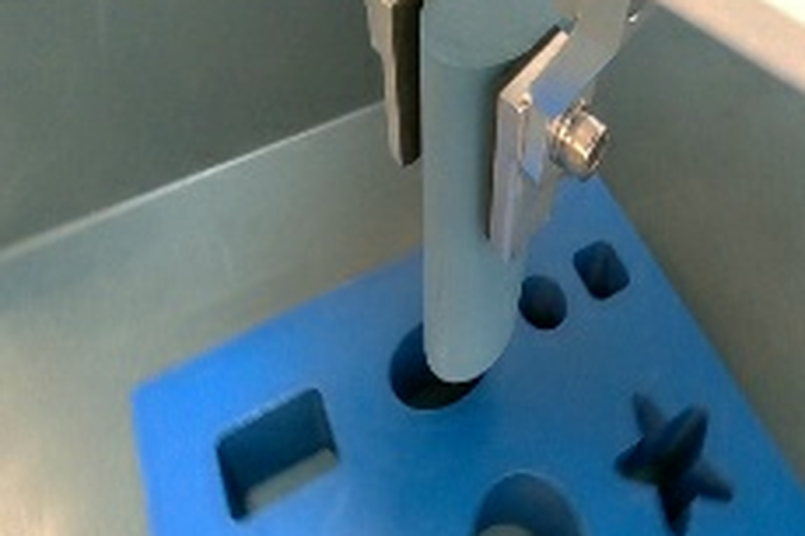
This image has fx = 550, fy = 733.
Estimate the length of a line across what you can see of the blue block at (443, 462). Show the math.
Real size ≈ 25.0 cm
Edge pixels: (141, 462), (782, 462)
Size in pixels = 782 − 141 = 641 px
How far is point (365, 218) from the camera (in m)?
0.324
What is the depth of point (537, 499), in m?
0.222
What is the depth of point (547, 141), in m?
0.110
